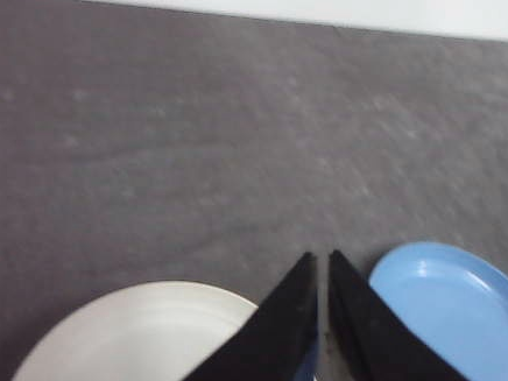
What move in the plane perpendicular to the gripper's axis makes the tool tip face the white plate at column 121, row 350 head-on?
144 mm to the left, then 201 mm down
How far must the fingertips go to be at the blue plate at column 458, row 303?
435 mm
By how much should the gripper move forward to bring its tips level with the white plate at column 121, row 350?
197 mm
